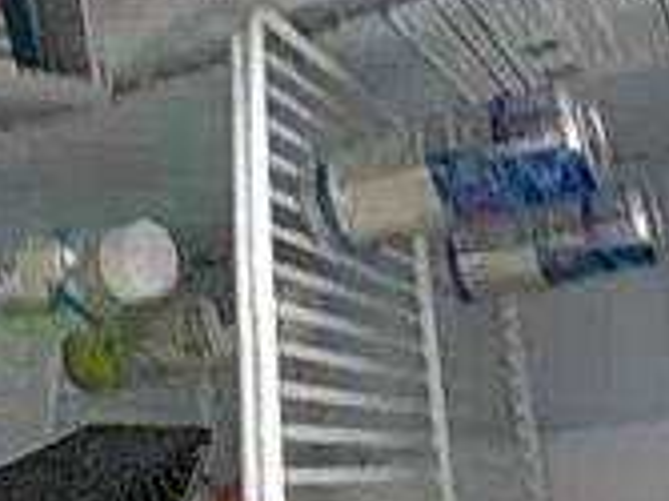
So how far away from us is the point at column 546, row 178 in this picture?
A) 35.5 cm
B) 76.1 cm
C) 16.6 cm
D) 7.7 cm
A

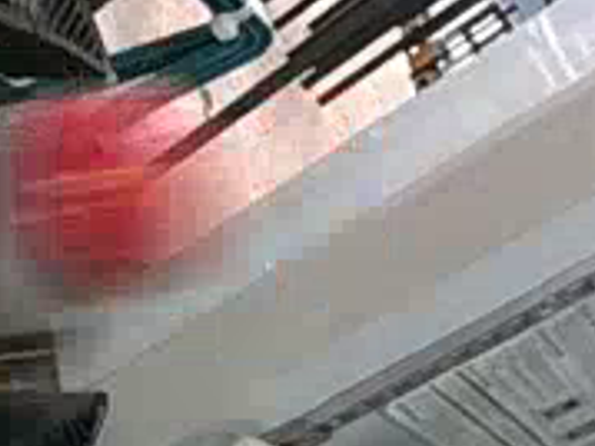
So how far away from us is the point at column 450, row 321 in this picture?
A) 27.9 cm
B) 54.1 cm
A

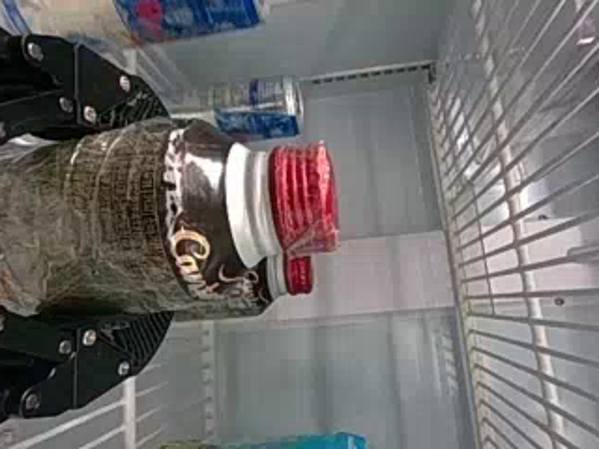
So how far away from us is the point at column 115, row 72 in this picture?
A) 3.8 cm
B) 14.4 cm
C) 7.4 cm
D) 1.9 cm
B

